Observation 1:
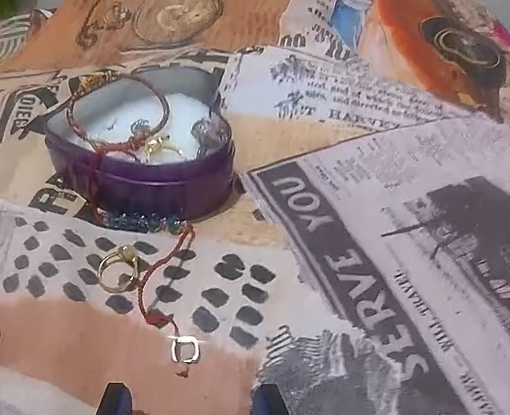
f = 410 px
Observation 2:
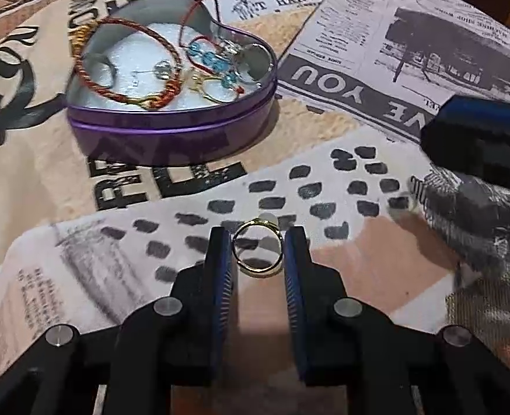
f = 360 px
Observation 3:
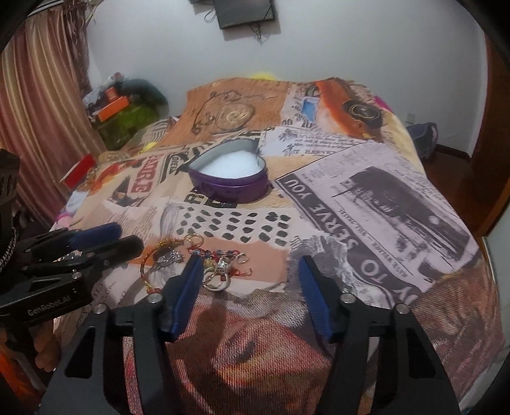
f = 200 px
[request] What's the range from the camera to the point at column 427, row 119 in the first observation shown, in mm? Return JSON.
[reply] {"result_mm": 264}
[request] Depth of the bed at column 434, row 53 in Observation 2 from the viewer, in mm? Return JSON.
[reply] {"result_mm": 208}
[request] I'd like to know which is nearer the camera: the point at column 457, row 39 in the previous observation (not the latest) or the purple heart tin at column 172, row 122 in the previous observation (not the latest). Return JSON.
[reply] {"result": "purple heart tin at column 172, row 122 in the previous observation (not the latest)"}
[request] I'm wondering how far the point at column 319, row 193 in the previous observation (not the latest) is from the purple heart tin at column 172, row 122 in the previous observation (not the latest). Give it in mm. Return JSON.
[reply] {"result_mm": 71}
